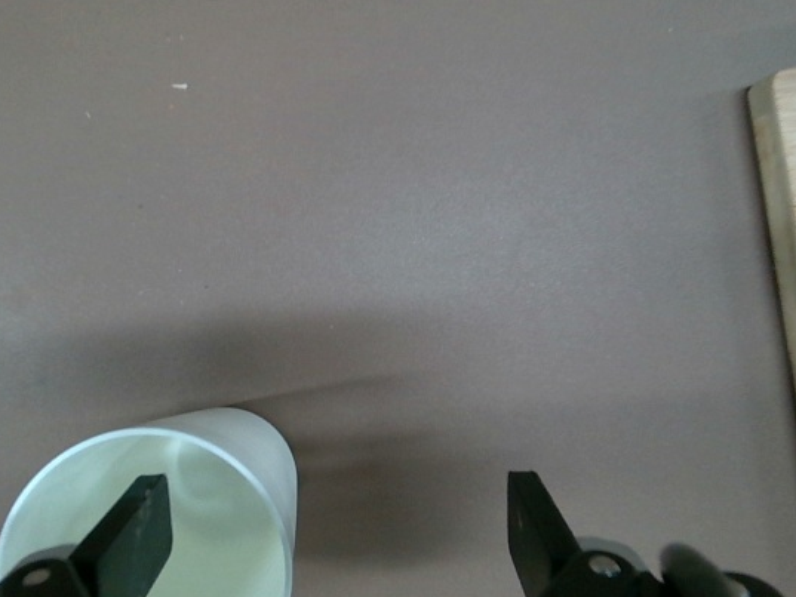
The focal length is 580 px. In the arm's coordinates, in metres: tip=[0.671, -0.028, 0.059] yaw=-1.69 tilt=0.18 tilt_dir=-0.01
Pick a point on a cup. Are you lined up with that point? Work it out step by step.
Cup: pixel (240, 464)
Where the gripper would land: (349, 435)
Offset right in the image ≈ -0.023 m
Offset up in the image ≈ 0.009 m (measured in the arm's xy plane; from this camera angle, the point appears below the landing spot)
Image right, in the arm's axes = (cos(yaw), sin(yaw)) = (cos(-1.69), sin(-1.69)) = (-0.119, -0.993)
Image up, in the arm's axes = (-sin(yaw), cos(yaw)) = (0.993, -0.119)
Move = offset right × image right + offset up × image up = -0.023 × (-0.119, -0.993) + 0.009 × (0.993, -0.119) = (0.012, 0.022) m
New position = tip + move = (0.671, -0.028) + (0.012, 0.022) = (0.683, -0.006) m
Distance to move = √(0.012² + 0.022²) = 0.025 m
Lined up (within 0.02 m)? 0.025 ≥ 0.02, so no
